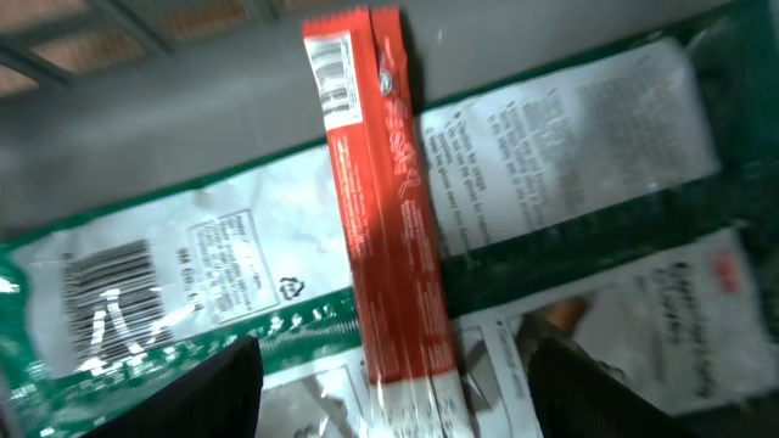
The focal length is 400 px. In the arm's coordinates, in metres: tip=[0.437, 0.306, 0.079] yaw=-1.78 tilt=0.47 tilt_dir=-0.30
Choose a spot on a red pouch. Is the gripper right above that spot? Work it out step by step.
Red pouch: pixel (353, 40)
Where the gripper would land: (385, 328)
Gap right in the picture ≈ -0.011 m
Gap up in the picture ≈ 0.093 m
Picture right, in the arm's axes = (cos(yaw), sin(yaw)) = (cos(-1.78), sin(-1.78)) = (-0.208, -0.978)
Picture up, in the arm's axes = (-sin(yaw), cos(yaw)) = (0.978, -0.208)
Move = gap right × picture right + gap up × picture up = -0.011 × (-0.208, -0.978) + 0.093 × (0.978, -0.208) = (0.093, -0.009) m
New position = tip + move = (0.437, 0.306) + (0.093, -0.009) = (0.530, 0.297) m
Length of the move = √(0.093² + (-0.009)²) = 0.093 m
Lined up (within 0.02 m)? 0.093 ≥ 0.02, so no
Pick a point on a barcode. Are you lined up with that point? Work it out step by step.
Barcode: pixel (331, 56)
Where the gripper would land: (385, 328)
Gap right in the picture ≈ -0.018 m
Gap up in the picture ≈ 0.088 m
Picture right, in the arm's axes = (cos(yaw), sin(yaw)) = (cos(-1.78), sin(-1.78)) = (-0.208, -0.978)
Picture up, in the arm's axes = (-sin(yaw), cos(yaw)) = (0.978, -0.208)
Move = gap right × picture right + gap up × picture up = -0.018 × (-0.208, -0.978) + 0.088 × (0.978, -0.208) = (0.090, -0.001) m
New position = tip + move = (0.437, 0.306) + (0.090, -0.001) = (0.527, 0.305) m
Length of the move = √(0.090² + (-0.001)²) = 0.090 m
Lined up (within 0.02 m)? 0.090 ≥ 0.02, so no
